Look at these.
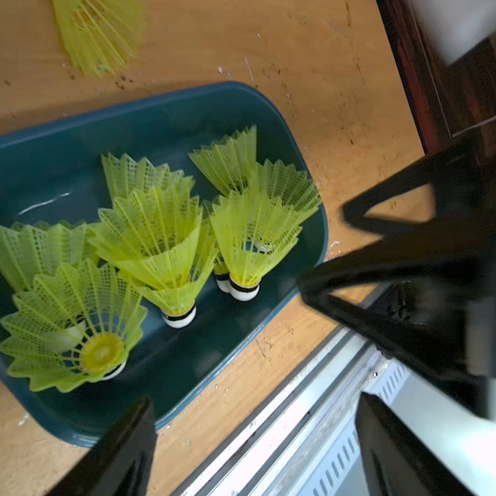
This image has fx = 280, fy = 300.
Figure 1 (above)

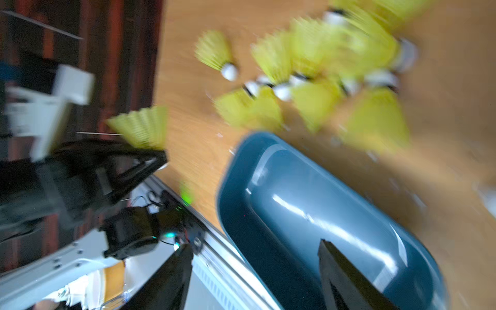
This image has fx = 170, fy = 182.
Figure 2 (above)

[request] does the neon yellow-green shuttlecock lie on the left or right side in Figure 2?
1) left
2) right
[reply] 2)
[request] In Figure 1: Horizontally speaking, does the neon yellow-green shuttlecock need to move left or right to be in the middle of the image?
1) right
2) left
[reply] 1)
